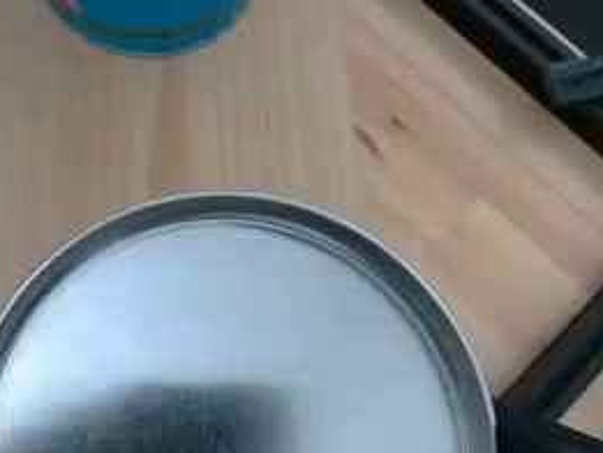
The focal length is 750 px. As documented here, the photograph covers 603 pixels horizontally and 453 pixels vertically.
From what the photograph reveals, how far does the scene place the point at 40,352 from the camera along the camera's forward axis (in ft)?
0.299

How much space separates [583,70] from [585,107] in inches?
0.72

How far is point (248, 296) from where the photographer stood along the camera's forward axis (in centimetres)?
9.9

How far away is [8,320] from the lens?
91mm

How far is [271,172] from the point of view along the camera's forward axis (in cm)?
21.7

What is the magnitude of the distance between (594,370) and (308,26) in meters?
0.217

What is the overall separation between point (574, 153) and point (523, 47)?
0.060 m

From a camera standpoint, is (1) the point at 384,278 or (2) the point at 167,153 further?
(2) the point at 167,153

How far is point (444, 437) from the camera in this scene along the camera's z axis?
0.319ft

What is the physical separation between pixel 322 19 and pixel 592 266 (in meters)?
0.224

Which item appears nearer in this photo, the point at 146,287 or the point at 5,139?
the point at 146,287

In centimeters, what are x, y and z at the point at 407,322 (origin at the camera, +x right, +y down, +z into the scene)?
(1.3, 1.3, 10.2)

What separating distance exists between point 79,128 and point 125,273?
0.126 m

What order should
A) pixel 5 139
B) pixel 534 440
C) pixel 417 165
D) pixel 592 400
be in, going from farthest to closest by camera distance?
pixel 417 165
pixel 592 400
pixel 5 139
pixel 534 440

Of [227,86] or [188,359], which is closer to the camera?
[188,359]

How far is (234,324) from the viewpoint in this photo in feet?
0.321

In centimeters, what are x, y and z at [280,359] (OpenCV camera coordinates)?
(-0.3, 1.7, 9.7)

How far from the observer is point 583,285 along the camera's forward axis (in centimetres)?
39.3

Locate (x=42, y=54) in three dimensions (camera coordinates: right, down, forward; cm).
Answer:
(-7.6, -5.1, 21.8)

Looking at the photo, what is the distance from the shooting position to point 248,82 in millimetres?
226

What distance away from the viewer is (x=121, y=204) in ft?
0.674

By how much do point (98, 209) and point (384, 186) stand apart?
0.211m

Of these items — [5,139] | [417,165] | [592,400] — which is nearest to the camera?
[5,139]
